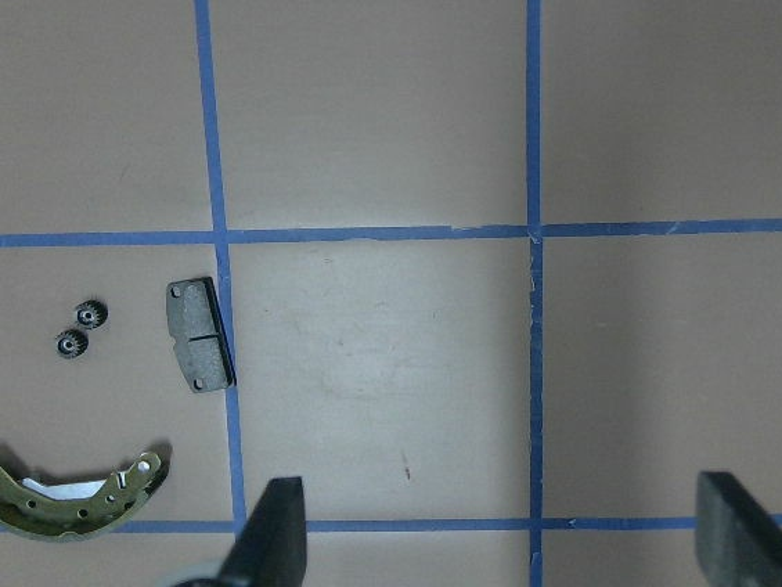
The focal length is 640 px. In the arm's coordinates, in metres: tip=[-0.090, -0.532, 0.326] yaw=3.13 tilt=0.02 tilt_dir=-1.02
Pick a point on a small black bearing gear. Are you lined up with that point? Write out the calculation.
Small black bearing gear: pixel (90, 313)
Spot straight below the gripper: (471, 290)
Gap right in the image ~ -0.293 m
Gap up in the image ~ -0.011 m
Image right, in the arm's axes = (cos(yaw), sin(yaw)) = (cos(3.13), sin(3.13)) = (-1.000, 0.012)
Image up, in the arm's axes = (-sin(yaw), cos(yaw)) = (-0.012, -1.000)
Move = gap right * image right + gap up * image up = -0.293 * (-1.000, 0.012) + (-0.011) * (-0.012, -1.000) = (0.293, 0.007) m
New position = tip + move = (-0.090, -0.532) + (0.293, 0.007) = (0.203, -0.525) m
Length of the move = sqrt(0.293**2 + 0.007**2) = 0.293 m
Lined up (within 0.02 m)? 0.293 >= 0.02, so no
